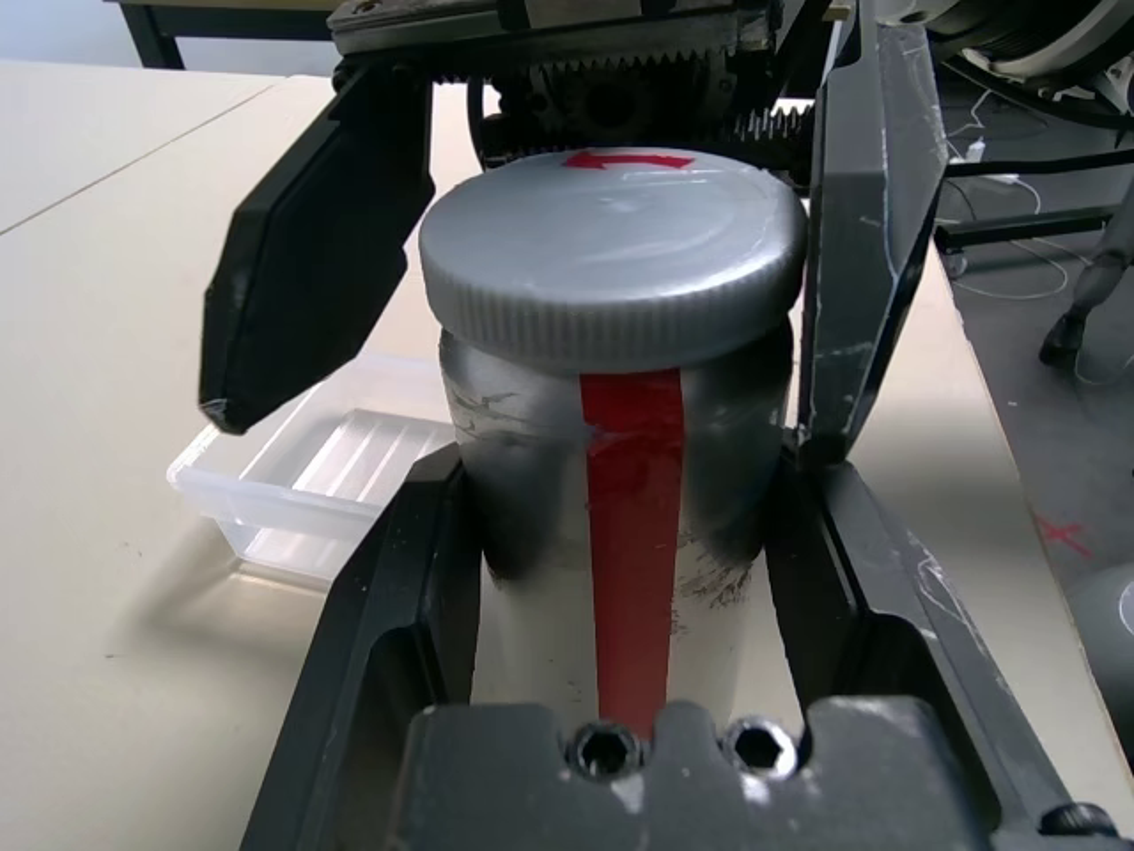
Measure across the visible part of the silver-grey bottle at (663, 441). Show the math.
True span ~ 4.7 cm
Edge pixels: (453, 419), (777, 453)
Span in the image = sqrt((777 - 453)**2 + (453 - 419)**2) = 326 px
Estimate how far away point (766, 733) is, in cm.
6.1
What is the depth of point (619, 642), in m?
0.107
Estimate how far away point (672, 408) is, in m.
0.084
